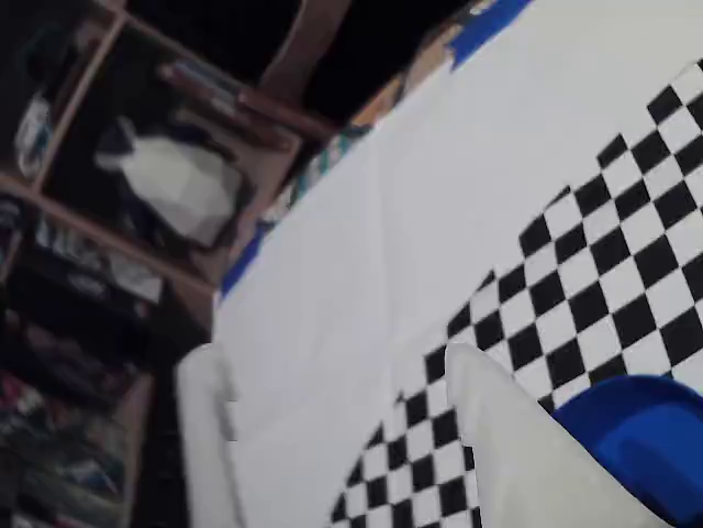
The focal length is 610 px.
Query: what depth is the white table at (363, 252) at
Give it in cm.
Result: about 45.4 centimeters
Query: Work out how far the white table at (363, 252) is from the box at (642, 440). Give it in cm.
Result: about 28.0 centimeters
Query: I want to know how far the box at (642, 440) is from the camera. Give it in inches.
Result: about 8.5 inches
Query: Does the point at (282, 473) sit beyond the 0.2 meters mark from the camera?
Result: yes
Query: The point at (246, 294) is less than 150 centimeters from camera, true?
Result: yes
